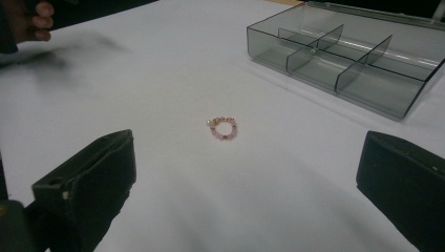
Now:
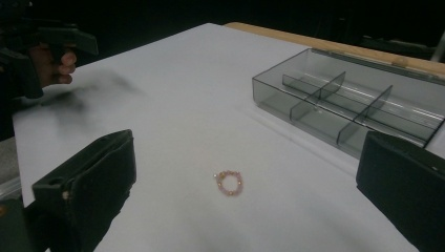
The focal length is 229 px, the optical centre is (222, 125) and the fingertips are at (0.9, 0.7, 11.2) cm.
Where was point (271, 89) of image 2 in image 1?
[267, 39]
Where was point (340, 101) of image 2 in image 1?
[339, 50]
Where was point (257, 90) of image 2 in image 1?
[252, 43]
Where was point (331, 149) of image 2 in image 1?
[328, 97]
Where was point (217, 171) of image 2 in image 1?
[211, 118]
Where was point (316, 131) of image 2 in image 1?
[313, 80]
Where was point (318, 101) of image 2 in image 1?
[315, 51]
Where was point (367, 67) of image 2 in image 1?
[367, 18]
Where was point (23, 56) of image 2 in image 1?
out of view
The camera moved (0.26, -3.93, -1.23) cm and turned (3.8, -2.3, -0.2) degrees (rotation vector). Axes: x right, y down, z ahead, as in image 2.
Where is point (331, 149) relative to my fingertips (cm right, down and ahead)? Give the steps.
Match in image 1: (328, 97)
Lens distortion: small
Without the rotation = (328, 97) rotated by (-3.8, 2.3, 0.2) degrees = (339, 112)
Disparity in y = 112 - 149 = -37 px
Pixels from centre = 112 - 125 = -13 px
Depth = (focal length × move down - pixels from centre × move ahead) / disparity = (229 × (-3.93) - (-13) × (-1.23)) / (-37) = (-899.97 - 15.99) / (-37) = -915.96 / (-37) = 24.8 cm
Right of the camera = (x - centre x) × depth / focal length = (331 - 222) × 24.8 / 229 = 11.8 cm
Down from the camera = (y - centre y) × depth / focal length = (149 - 125) × 24.8 / 229 = 2.6 cm
From the fingertips = (right, down, depth) - fingertips = (11.8, 2.6, 24.8) - (0.9, 0.7, 11.2) = (10.9, 1.9, 13.6) cm
Would closing now pinch that exact spot? no
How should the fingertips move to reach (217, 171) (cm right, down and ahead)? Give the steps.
Match in image 1: (211, 118)
Lens distortion: small
Without the rotation = (211, 118) rotated by (-3.8, 2.3, 0.2) degrees = (220, 133)
Disparity in y = 133 - 171 = -38 px
Pixels from centre = 133 - 125 = 8 px
Depth = (focal length × move down - pixels from centre × move ahead) / disparity = (229 × (-3.93) - 8 × (-1.23)) / (-38) = (-899.97 - (-9.84)) / (-38) = -890.13 / (-38) = 23.4 cm
Right of the camera = (x - centre x) × depth / focal length = (217 - 222) × 23.4 / 229 = -0.5 cm
Down from the camera = (y - centre y) × depth / focal length = (171 - 125) × 23.4 / 229 = 4.7 cm
From the fingertips = (right, down, depth) - fingertips = (-0.5, 4.7, 23.4) - (0.9, 0.7, 11.2) = (-1.4, 4.0, 12.2) cm
Would closing now pinch that exact spot? no
